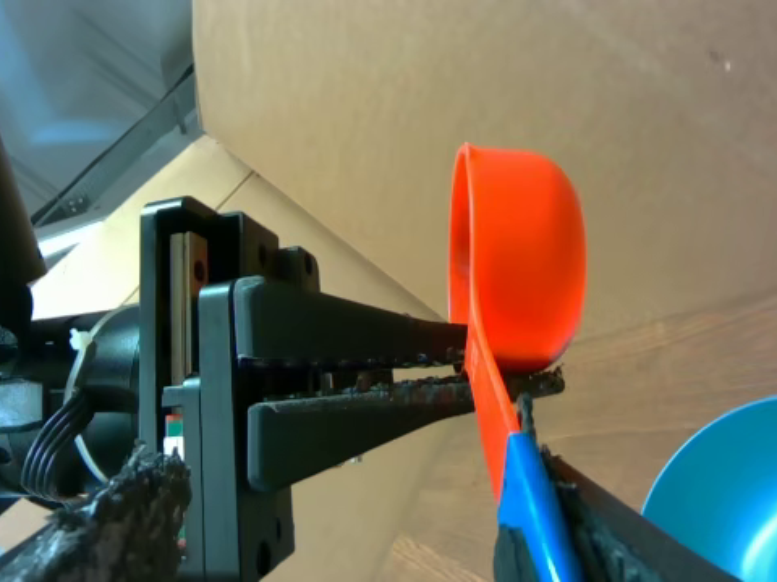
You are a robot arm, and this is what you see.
Prompt: Find which of the blue bowl @ [768, 490] and the glossy red-orange plastic scoop @ [517, 283] is closer to the robot's fingertips.
Response: the glossy red-orange plastic scoop

